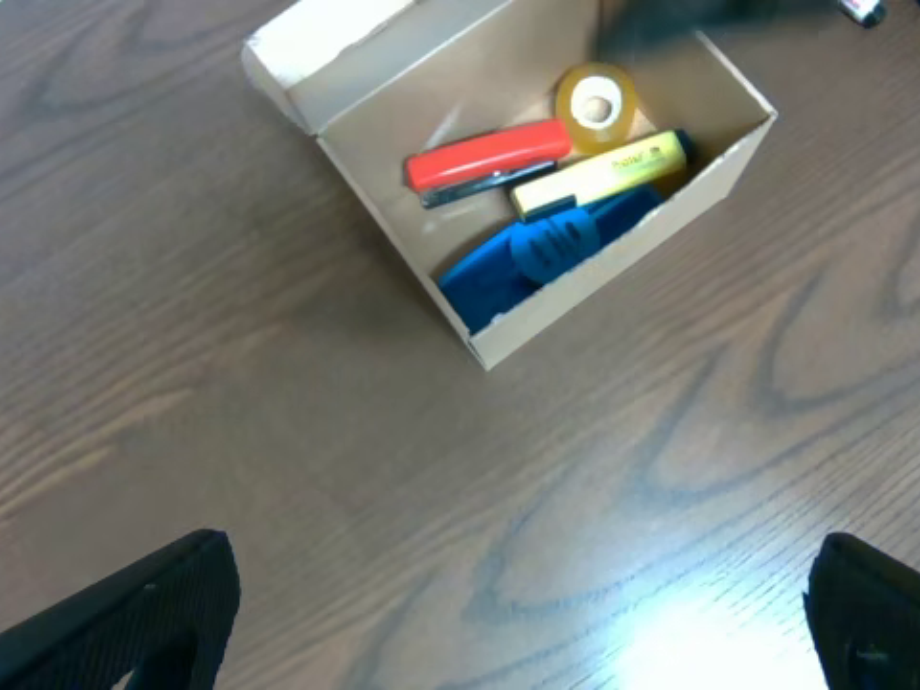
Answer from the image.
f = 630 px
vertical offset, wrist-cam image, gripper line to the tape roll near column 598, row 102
Up: 37 mm
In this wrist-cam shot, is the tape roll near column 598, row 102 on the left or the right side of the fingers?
Right
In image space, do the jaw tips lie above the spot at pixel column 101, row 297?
No
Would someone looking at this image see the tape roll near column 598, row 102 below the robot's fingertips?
No
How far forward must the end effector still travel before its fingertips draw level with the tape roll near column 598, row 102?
360 mm
